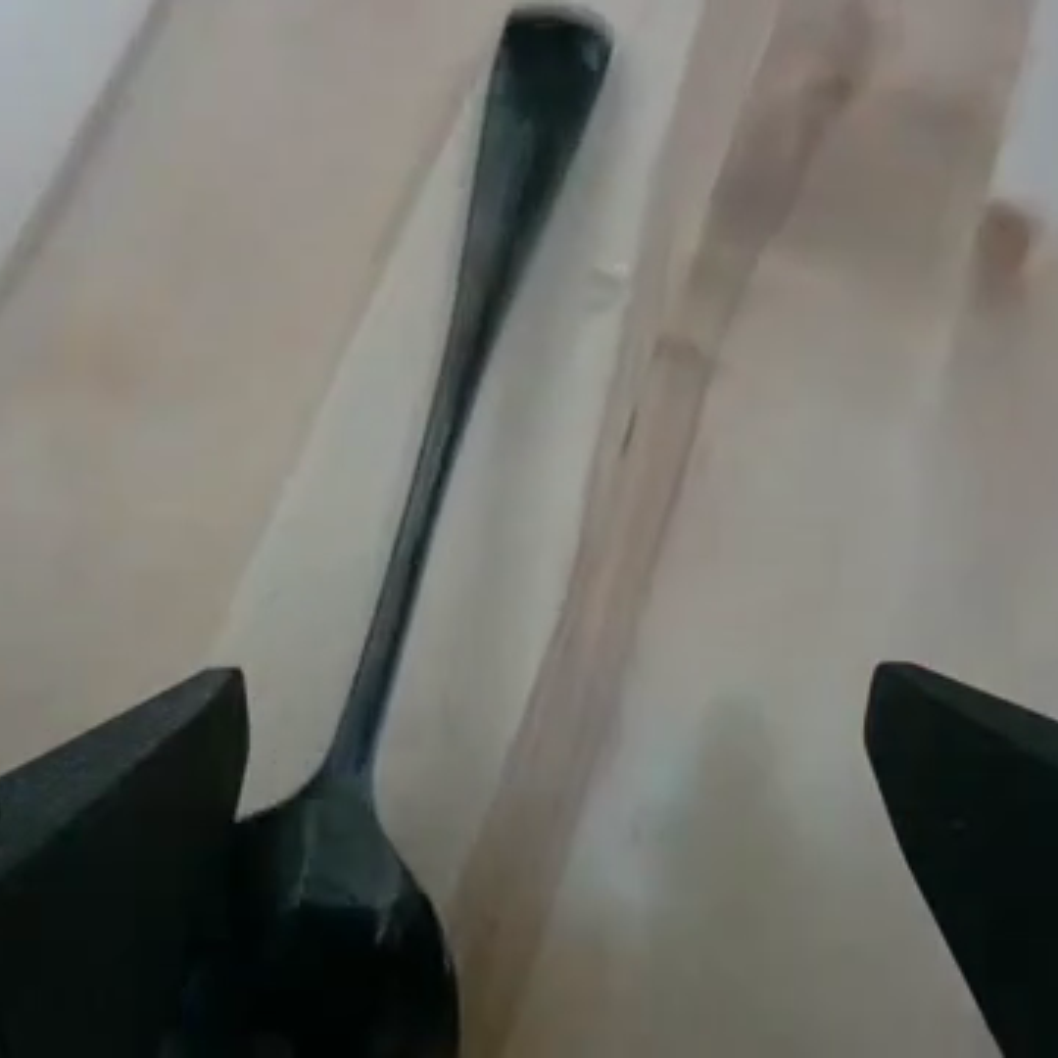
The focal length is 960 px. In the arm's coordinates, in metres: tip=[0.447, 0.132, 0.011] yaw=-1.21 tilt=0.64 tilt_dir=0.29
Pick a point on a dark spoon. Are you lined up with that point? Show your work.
Dark spoon: pixel (330, 985)
Going straight down, the gripper lands at: (538, 724)
Error right in the image ≈ -0.027 m
Error up in the image ≈ -0.032 m
Image right, in the arm's axes = (cos(yaw), sin(yaw)) = (cos(-1.21), sin(-1.21)) = (0.353, -0.936)
Image up, in the arm's axes = (-sin(yaw), cos(yaw)) = (0.936, 0.353)
Move = error right · image right + error up · image up = -0.027 · (0.353, -0.936) + (-0.032) · (0.936, 0.353) = (-0.039, 0.014) m
Target = tip + move = (0.447, 0.132) + (-0.039, 0.014) = (0.408, 0.146) m
Length of the move = √((-0.039)² + 0.014²) = 0.041 m
Lined up (within 0.02 m)? 0.041 ≥ 0.02, so no
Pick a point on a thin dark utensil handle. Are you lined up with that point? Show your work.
Thin dark utensil handle: pixel (553, 48)
Going straight down, the gripper lands at: (538, 724)
Error right in the image ≈ 0.004 m
Error up in the image ≈ 0.114 m
Image right, in the arm's axes = (cos(yaw), sin(yaw)) = (cos(-1.21), sin(-1.21)) = (0.353, -0.936)
Image up, in the arm's axes = (-sin(yaw), cos(yaw)) = (0.936, 0.353)
Move = error right · image right + error up · image up = 0.004 · (0.353, -0.936) + 0.114 · (0.936, 0.353) = (0.108, 0.036) m
Target = tip + move = (0.447, 0.132) + (0.108, 0.036) = (0.555, 0.168) m
Length of the move = √(0.108² + 0.036²) = 0.114 m
Lined up (within 0.02 m)? 0.114 ≥ 0.02, so no
